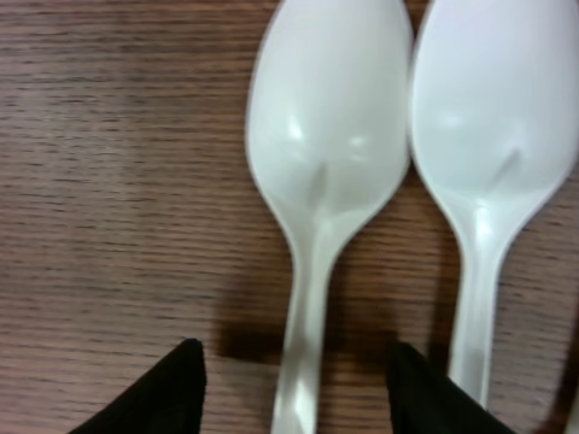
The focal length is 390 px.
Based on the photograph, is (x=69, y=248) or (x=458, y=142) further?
(x=69, y=248)

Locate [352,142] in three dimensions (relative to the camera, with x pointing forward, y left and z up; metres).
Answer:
(0.086, -0.014, 0.016)

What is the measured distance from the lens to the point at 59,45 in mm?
95

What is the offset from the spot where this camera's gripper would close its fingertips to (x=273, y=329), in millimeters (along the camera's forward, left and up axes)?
(6, 5, 6)

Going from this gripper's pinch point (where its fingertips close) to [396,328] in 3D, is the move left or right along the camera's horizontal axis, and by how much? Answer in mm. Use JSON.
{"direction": "right", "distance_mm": 25}

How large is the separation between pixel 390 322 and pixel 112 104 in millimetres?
87

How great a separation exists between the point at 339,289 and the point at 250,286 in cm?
2.2

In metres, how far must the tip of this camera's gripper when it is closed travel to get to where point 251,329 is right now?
0.014

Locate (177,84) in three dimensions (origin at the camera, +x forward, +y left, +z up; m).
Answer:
(0.093, 0.027, 0.032)

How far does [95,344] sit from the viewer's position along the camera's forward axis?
108 millimetres

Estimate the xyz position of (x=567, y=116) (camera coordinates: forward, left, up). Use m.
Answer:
(0.081, -0.059, 0.021)

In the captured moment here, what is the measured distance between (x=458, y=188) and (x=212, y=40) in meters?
0.066

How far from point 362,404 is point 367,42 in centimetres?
8.8

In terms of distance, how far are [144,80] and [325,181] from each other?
1.99 inches

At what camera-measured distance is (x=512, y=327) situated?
0.094 metres

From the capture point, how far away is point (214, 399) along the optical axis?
106 mm

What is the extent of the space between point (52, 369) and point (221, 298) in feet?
0.180

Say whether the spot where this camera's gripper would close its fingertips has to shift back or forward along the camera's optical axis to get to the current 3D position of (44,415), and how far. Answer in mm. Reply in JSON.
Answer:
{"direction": "forward", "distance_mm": 19}

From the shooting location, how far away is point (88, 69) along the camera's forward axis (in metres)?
0.096

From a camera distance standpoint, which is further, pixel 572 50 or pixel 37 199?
pixel 37 199

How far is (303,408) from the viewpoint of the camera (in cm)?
9.8

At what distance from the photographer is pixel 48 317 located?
0.108 meters

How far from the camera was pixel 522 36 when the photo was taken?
8.0 cm

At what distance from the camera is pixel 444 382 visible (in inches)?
2.76
